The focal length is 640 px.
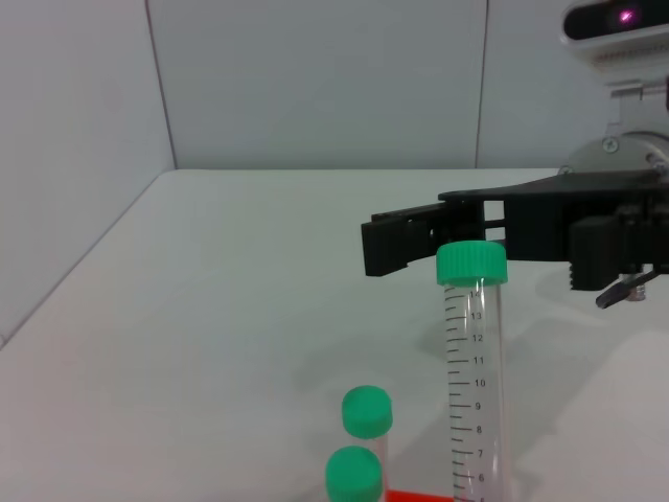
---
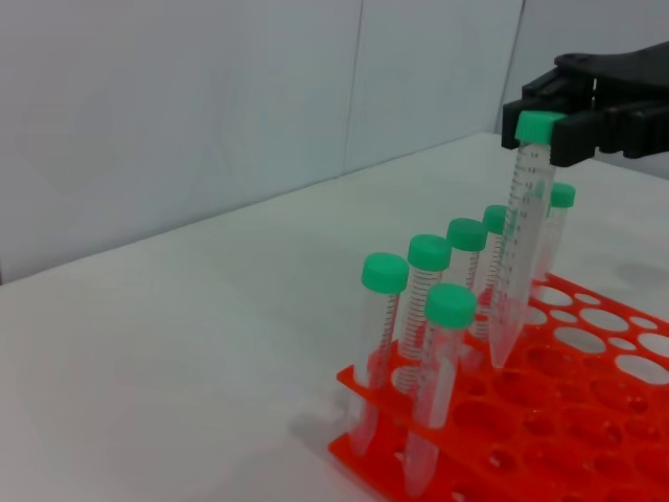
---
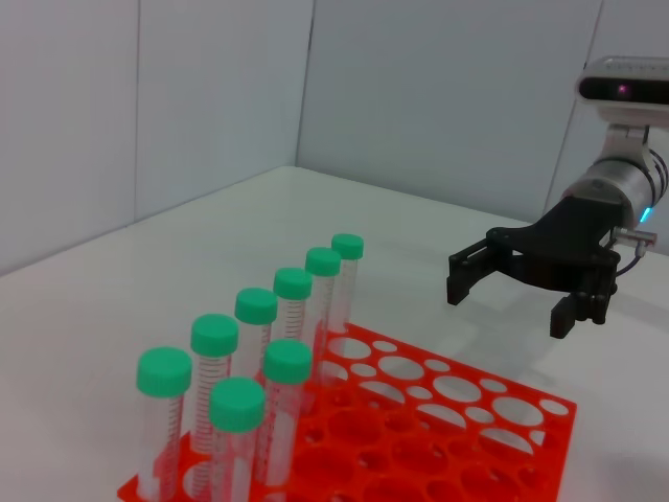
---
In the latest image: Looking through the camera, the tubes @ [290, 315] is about 355 mm away.
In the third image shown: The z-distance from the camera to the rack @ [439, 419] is 385 mm.
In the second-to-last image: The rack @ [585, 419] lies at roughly 322 mm from the camera.
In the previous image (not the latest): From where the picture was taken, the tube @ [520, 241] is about 309 mm away.
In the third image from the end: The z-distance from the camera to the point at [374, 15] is 713 mm.
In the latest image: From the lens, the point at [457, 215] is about 896 mm away.
